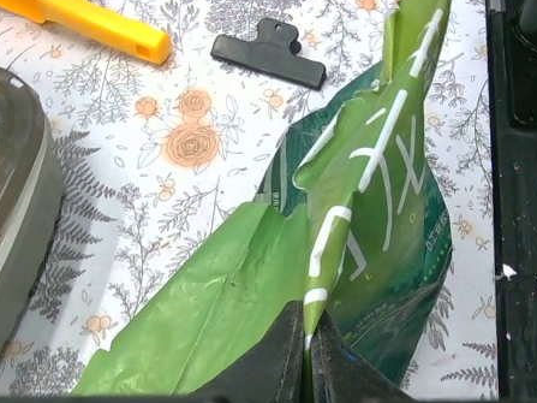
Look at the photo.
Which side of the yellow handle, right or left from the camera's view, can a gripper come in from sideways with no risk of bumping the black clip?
left

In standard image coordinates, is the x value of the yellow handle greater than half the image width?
no

